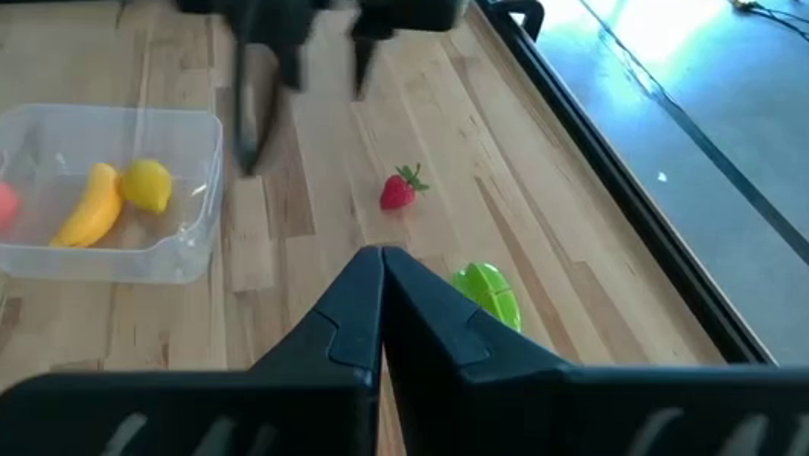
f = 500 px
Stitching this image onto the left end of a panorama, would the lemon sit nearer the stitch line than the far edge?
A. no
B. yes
A
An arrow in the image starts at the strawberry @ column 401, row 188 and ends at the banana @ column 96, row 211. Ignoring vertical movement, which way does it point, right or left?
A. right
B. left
B
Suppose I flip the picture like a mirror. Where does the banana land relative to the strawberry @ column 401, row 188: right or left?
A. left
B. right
B
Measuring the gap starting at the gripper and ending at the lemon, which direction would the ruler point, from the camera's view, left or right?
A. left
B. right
A
